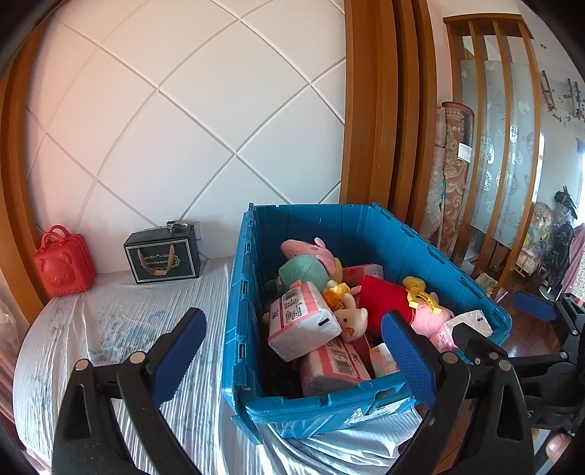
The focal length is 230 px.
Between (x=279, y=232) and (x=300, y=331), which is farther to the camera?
(x=279, y=232)

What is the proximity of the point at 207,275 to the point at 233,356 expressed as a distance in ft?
2.290

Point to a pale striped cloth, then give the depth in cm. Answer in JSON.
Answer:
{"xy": [121, 329], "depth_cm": 54.1}

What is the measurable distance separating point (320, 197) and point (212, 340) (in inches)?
29.03

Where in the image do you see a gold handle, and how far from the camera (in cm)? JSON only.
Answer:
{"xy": [171, 258], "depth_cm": 73.8}

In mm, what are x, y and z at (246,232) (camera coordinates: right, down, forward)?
(-94, -29, 463)

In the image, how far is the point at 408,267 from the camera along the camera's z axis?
49.8cm

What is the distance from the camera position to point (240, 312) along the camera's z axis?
262mm

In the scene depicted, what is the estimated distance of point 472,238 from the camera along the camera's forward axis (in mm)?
1242

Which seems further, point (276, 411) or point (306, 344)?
point (306, 344)

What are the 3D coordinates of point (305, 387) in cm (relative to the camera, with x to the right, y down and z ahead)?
(1.8, 17.3, 23.7)

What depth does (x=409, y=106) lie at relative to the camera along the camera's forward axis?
740 mm

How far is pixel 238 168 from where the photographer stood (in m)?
0.824

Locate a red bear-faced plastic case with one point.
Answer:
(63, 266)

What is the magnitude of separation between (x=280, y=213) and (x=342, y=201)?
0.373 meters

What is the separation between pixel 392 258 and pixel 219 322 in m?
0.533

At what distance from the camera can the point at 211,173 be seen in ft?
2.616

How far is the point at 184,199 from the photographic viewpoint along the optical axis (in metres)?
0.806

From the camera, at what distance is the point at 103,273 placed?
78.5 cm

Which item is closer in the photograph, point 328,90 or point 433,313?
point 433,313
